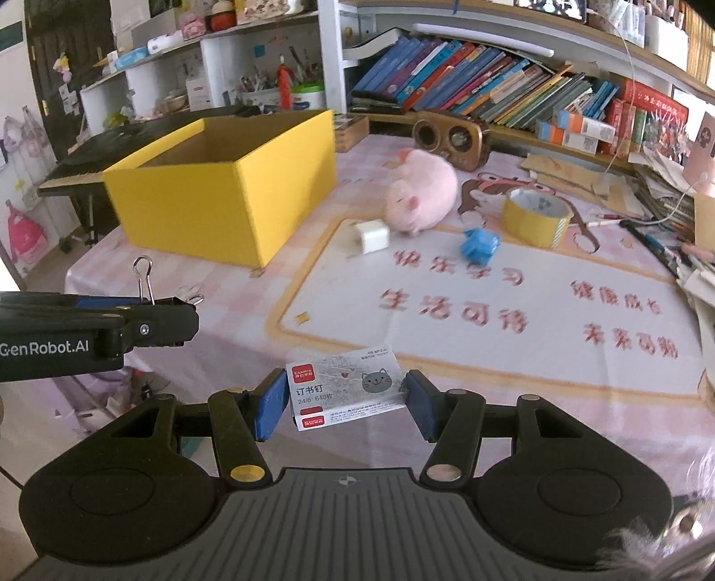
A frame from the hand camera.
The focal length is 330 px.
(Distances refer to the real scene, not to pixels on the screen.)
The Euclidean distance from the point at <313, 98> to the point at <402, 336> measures 71 centimetres.
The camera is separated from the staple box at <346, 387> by 13 centimetres.
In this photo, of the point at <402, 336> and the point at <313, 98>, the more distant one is the point at <313, 98>.
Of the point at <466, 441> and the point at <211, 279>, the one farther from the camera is the point at <211, 279>.
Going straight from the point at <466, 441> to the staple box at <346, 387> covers 7 centimetres.
